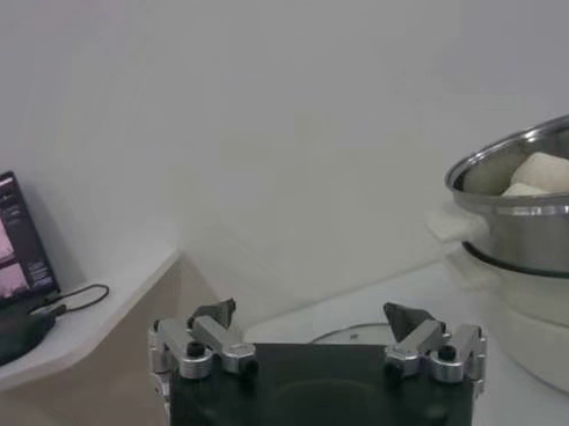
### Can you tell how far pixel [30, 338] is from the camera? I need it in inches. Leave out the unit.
19.5

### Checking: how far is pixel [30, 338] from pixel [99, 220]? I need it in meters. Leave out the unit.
0.311

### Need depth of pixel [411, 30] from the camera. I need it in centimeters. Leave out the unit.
61.6

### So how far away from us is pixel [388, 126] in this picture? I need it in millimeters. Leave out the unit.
658

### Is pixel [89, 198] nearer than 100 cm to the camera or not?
Yes.

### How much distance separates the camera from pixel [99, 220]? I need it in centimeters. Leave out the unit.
76.7

